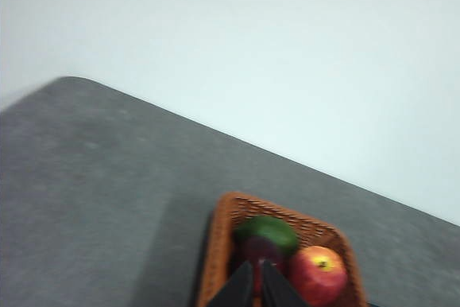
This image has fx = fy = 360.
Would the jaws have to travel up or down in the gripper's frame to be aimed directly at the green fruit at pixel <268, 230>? Down.
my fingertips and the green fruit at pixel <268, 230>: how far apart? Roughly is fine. Approx. 13 in.
